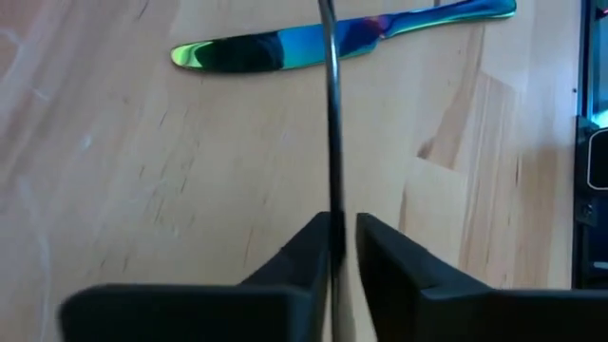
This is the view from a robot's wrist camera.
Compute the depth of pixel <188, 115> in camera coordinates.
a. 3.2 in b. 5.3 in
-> b.
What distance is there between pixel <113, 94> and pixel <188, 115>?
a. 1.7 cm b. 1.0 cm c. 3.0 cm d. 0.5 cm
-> c.
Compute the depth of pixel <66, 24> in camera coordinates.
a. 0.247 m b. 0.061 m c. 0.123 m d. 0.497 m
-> c.
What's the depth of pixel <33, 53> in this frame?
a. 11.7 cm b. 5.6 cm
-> a.
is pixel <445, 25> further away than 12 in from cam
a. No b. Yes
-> a.
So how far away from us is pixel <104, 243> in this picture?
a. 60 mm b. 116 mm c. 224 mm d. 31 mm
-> b.
